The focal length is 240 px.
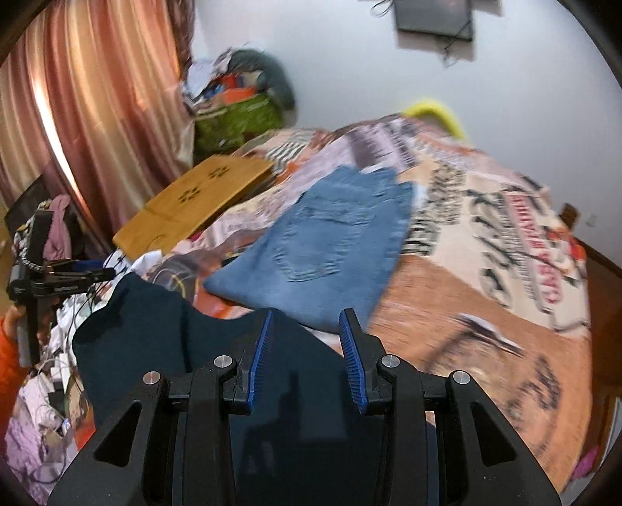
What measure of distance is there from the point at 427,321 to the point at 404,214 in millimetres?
147

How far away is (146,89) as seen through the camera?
101.6cm

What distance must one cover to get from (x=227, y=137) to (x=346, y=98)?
78.2 centimetres

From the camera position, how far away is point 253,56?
1081 millimetres

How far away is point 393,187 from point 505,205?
26.6 cm

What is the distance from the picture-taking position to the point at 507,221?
32.4 centimetres

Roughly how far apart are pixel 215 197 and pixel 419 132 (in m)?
0.581

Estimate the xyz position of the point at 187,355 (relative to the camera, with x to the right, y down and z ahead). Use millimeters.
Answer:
(-122, 102, 215)

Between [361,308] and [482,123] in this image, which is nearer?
[361,308]

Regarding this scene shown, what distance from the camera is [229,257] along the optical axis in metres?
0.411

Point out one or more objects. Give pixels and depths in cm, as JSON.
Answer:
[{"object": "bed", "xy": [486, 311], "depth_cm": 22.7}]

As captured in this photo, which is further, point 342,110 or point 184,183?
point 342,110

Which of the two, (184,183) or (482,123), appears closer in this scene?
(184,183)

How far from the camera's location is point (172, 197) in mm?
682

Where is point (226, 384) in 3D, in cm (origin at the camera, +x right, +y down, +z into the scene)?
(-2.5, 4.1, 6.7)

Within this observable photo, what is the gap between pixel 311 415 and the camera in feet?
0.518

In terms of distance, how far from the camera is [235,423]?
0.159 meters

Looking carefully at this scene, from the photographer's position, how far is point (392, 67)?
914 mm
